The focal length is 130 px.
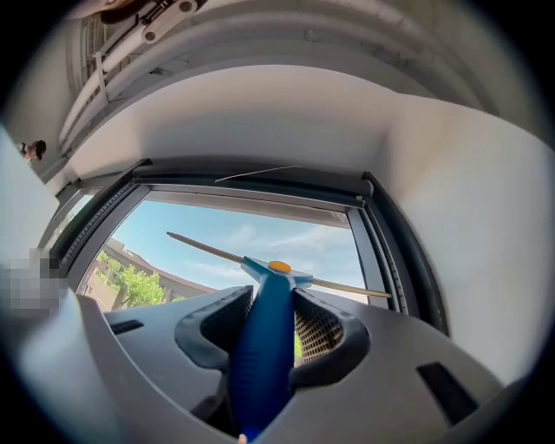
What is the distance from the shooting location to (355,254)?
0.361m

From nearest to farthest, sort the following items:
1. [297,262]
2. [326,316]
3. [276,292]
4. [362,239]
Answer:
[326,316]
[276,292]
[362,239]
[297,262]

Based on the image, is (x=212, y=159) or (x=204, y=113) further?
(x=212, y=159)

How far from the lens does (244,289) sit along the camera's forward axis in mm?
90

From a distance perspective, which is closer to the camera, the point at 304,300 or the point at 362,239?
the point at 304,300

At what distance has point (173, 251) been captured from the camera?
0.398m

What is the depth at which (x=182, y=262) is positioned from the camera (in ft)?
1.244

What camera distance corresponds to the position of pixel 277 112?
10.94 inches

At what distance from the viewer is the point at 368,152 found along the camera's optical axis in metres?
0.311

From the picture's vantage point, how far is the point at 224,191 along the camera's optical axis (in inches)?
15.35

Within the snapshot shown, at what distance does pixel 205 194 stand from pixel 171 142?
24.2 centimetres

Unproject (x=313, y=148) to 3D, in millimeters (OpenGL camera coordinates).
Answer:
(108, 216, -337)

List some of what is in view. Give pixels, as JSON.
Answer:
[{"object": "squeegee handle", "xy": [264, 348]}]

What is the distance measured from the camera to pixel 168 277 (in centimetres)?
35.1

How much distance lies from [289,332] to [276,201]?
1.173ft

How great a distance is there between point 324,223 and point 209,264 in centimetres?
39.8

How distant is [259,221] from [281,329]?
1.274 feet

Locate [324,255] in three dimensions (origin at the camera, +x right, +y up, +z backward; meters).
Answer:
(0.148, -0.096, -0.378)
